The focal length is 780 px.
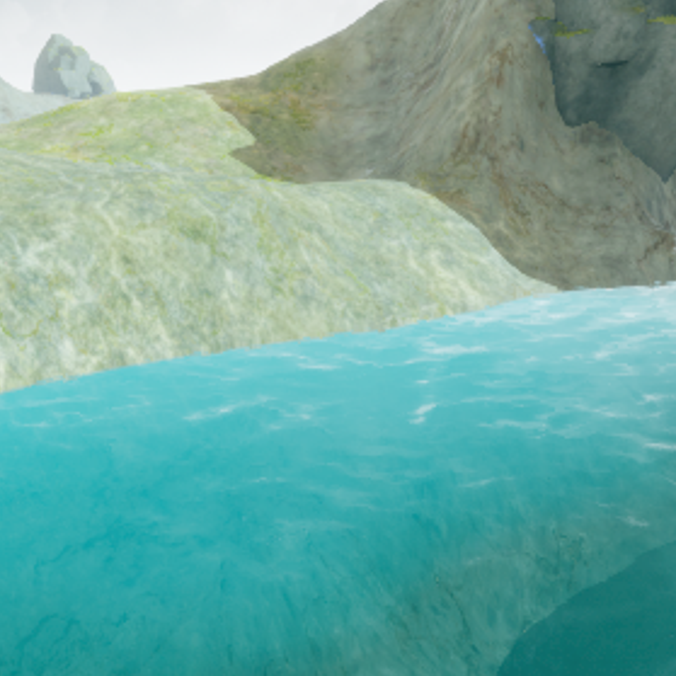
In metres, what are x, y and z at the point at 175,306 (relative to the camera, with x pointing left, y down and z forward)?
(4.06, -0.67, 19.38)

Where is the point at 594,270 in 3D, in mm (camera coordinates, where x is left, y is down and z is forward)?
(-8459, -2002, 27247)

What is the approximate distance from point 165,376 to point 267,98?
21642 millimetres

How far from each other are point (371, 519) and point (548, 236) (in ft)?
50.5

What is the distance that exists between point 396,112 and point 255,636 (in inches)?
1036

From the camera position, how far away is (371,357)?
20.5 meters

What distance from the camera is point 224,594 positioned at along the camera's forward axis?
13.4 meters

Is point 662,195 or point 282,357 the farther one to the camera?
point 662,195

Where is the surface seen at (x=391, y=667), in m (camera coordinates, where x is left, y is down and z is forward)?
(-1.05, 6.51, 14.50)

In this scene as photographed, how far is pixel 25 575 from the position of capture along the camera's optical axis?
13238 mm

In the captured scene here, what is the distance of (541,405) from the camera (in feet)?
69.2

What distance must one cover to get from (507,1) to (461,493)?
21.8 m

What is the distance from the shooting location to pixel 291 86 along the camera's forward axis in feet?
124

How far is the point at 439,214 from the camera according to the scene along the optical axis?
27.0 meters

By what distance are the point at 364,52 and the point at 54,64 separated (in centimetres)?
4555

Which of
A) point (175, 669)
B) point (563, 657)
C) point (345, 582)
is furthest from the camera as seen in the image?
point (563, 657)

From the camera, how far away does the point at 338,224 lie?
24034 mm

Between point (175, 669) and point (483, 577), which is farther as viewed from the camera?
point (483, 577)

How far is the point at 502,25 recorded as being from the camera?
3215 cm

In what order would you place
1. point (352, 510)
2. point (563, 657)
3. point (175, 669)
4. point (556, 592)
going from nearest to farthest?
point (175, 669) < point (352, 510) < point (563, 657) < point (556, 592)

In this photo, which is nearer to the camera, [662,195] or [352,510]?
[352,510]

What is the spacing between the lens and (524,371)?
22.0 meters

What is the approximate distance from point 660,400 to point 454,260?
7.89 m
